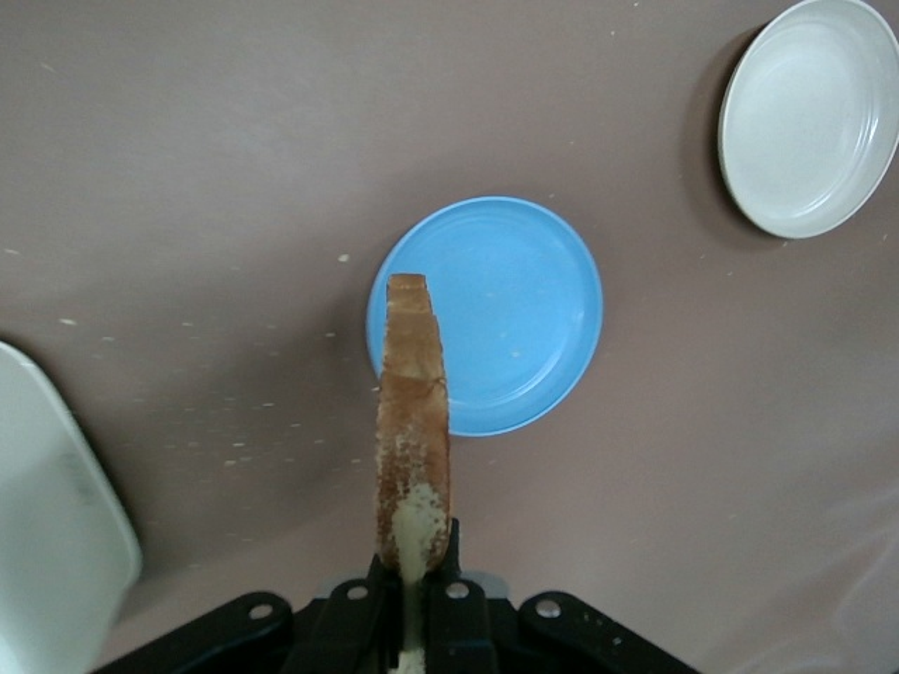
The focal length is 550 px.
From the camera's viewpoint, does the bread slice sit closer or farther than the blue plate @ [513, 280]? Closer.
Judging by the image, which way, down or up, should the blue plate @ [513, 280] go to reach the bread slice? Down.
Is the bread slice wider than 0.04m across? No.
